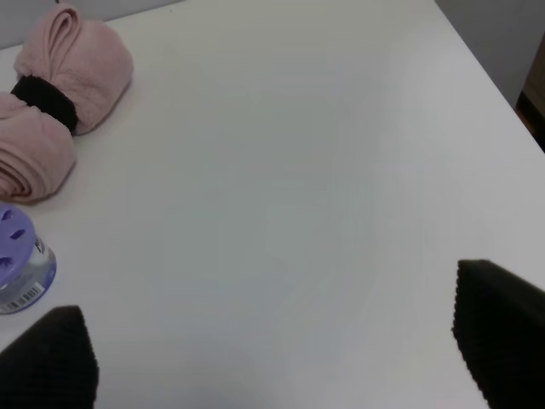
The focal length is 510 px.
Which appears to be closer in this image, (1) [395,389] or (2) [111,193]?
(1) [395,389]

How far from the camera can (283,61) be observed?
0.542 meters

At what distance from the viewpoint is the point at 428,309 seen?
370mm

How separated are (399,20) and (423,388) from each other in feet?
1.296

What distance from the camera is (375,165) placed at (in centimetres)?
45.2

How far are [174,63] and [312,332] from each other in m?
0.337

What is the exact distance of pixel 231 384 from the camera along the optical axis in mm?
353

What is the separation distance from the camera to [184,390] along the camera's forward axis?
0.354 metres

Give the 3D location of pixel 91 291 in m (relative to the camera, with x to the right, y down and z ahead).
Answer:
(-0.141, 0.066, 0.405)

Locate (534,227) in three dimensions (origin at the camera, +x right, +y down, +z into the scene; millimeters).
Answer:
(205, 15, 403)

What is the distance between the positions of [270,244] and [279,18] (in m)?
0.298

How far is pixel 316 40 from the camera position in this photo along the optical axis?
556mm

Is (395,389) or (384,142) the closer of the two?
(395,389)

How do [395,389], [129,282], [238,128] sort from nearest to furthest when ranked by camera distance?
[395,389], [129,282], [238,128]

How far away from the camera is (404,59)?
1.729ft

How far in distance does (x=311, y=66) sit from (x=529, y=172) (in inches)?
9.16

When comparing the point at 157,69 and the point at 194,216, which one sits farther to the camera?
the point at 157,69

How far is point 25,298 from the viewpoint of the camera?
393 mm

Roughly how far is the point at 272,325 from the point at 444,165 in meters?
0.204

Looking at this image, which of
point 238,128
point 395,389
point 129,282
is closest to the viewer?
point 395,389

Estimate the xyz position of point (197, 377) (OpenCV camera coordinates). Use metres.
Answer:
(-0.050, 0.118, 0.358)

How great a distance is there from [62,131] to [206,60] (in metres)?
0.179

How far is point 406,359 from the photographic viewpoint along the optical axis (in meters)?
0.351
